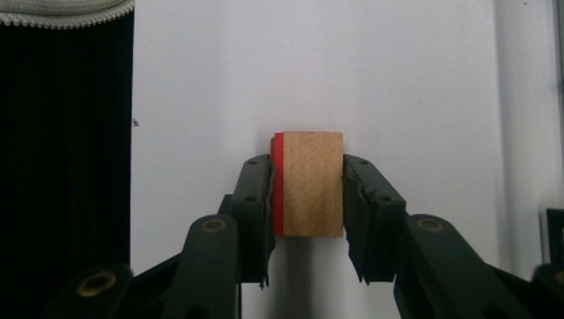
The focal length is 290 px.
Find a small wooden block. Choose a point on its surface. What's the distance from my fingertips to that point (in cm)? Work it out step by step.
Where the fingertips would meet: at (304, 176), depth ≈ 11.2 cm
Small wooden block: at (309, 184), depth ≈ 8.2 cm
Forward = object depth − fingertip depth = 8.2 − 11.2 = -3.0 cm
Right of the fingertips ≈ -0.1 cm
Down from the fingertips ≈ 0.0 cm
Straight-line distance = √(forward² + right² + down²) = √((-3.0)² + (-0.1)² + 0.0²) = 3.0 cm
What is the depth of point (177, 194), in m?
0.12
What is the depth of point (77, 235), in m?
0.14
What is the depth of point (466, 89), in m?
0.11
